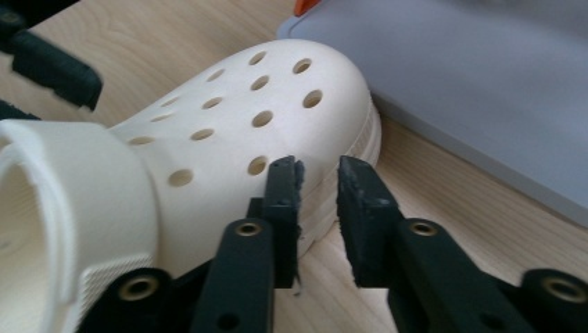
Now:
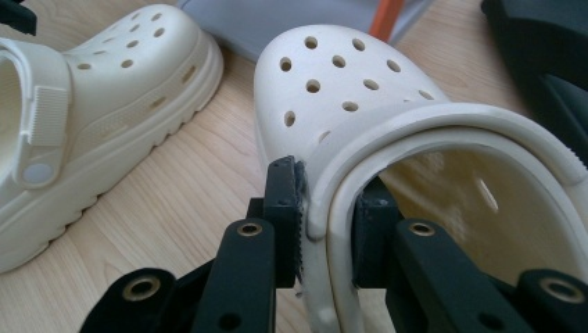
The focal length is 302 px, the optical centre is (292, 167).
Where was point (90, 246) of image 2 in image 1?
out of view
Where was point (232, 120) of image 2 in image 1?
hidden
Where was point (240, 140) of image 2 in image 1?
hidden
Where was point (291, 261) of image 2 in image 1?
on the gripper
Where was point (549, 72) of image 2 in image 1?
out of view
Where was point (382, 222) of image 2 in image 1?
on the gripper
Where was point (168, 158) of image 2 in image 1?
[290, 315]
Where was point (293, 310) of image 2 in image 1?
out of view
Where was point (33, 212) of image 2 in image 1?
out of view
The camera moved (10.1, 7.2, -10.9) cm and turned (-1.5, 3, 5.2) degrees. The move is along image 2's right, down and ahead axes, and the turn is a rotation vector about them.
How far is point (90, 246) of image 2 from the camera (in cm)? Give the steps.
Match in image 1: out of view, so can't triangulate
Estimated depth ≈ 22.4 cm
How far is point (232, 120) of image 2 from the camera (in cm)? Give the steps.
Match in image 1: hidden, so can't triangulate
Estimated depth ≈ 25.9 cm
